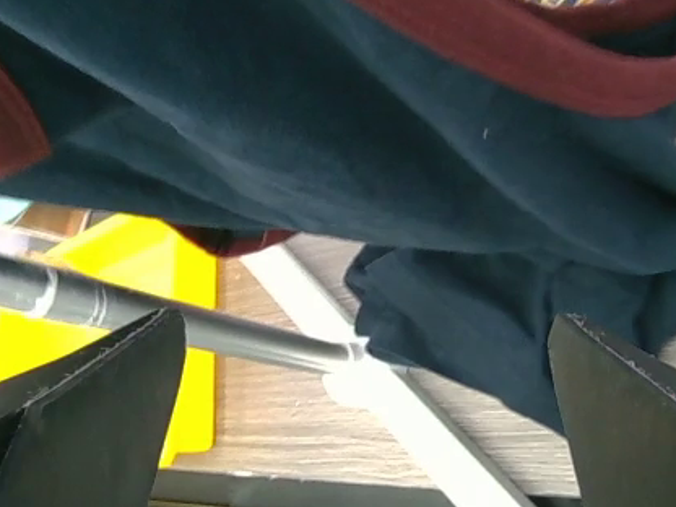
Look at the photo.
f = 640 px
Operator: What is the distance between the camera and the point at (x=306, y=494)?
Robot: The camera sees the point at (x=306, y=494) at a depth of 19.3 in.
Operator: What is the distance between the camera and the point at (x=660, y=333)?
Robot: The estimated depth of the point at (x=660, y=333) from the camera is 12.3 in.
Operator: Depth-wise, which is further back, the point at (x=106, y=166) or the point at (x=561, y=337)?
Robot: From the camera's viewpoint, the farther of the point at (x=106, y=166) and the point at (x=561, y=337) is the point at (x=106, y=166).
